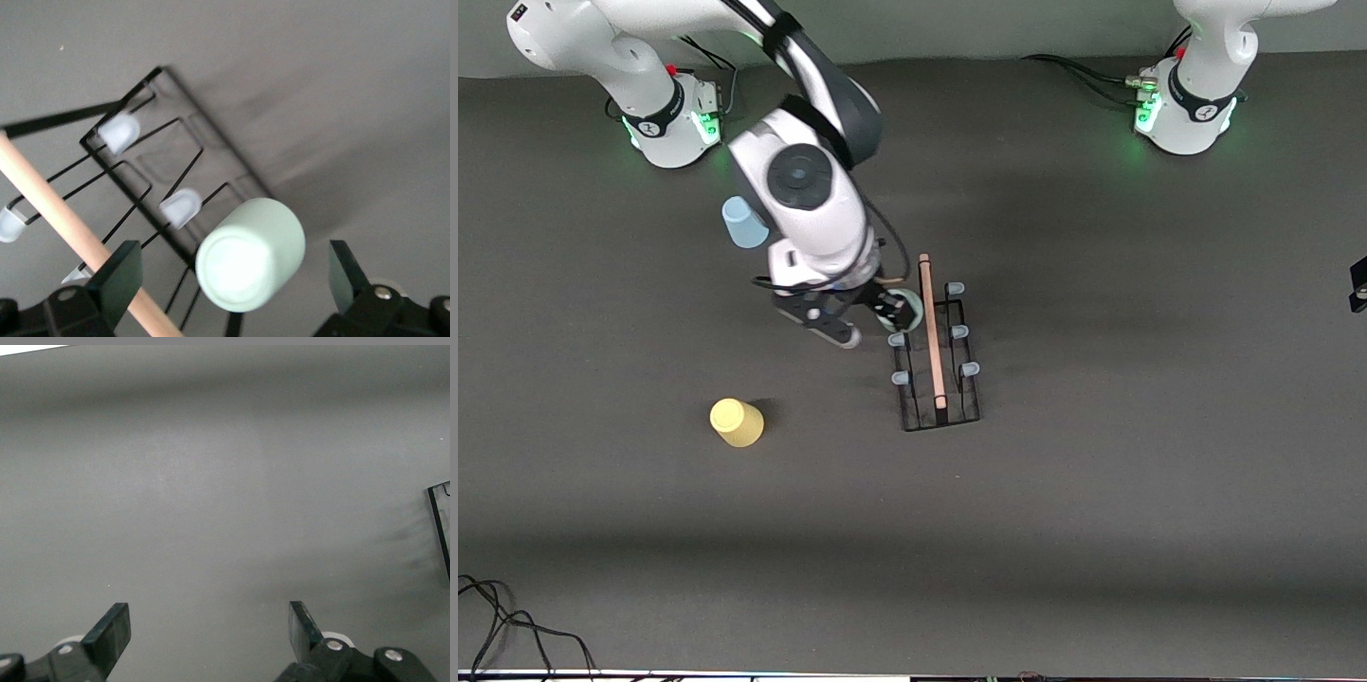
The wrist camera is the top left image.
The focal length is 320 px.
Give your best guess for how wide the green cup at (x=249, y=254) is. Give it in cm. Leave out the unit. 6.3
